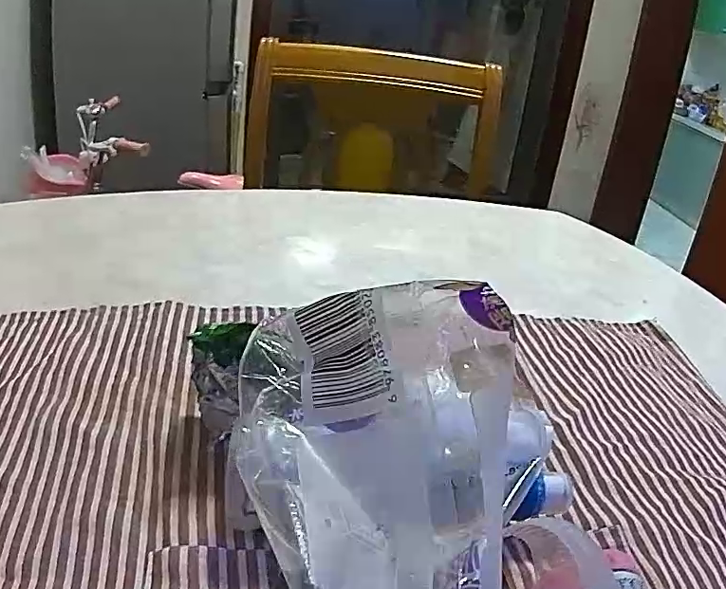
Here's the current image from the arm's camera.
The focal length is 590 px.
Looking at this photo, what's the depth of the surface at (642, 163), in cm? Approx. 281.1 cm
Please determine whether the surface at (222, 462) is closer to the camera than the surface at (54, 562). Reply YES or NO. NO
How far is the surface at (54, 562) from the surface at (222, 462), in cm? Approx. 11.0 cm
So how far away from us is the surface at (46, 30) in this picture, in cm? Approx. 158.1 cm
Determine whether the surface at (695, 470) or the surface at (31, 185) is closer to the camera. The surface at (695, 470)
